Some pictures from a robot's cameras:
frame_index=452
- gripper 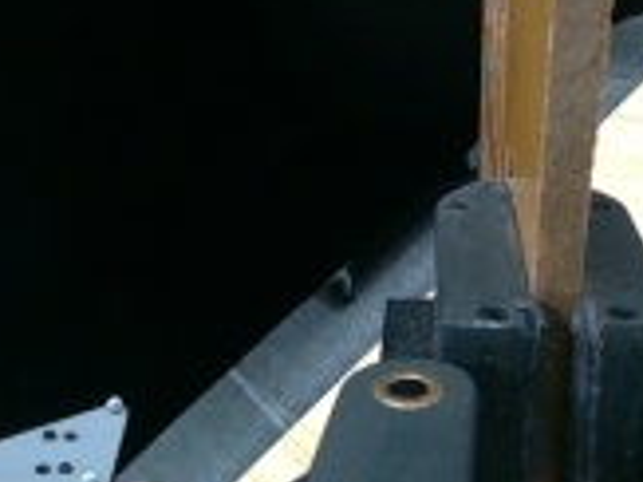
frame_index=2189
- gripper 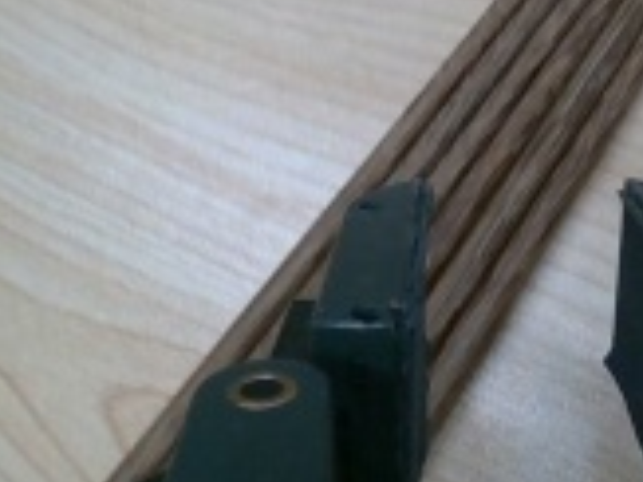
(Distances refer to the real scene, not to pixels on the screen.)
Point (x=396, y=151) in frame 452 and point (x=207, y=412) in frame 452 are 2 ft apart.
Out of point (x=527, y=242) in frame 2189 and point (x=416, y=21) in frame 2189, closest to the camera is point (x=527, y=242) in frame 2189.
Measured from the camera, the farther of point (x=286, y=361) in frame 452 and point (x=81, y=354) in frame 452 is point (x=286, y=361) in frame 452.
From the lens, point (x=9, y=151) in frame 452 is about 4 ft away.
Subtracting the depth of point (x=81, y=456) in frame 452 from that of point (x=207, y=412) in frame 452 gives 5 ft.
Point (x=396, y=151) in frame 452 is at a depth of 5 ft.
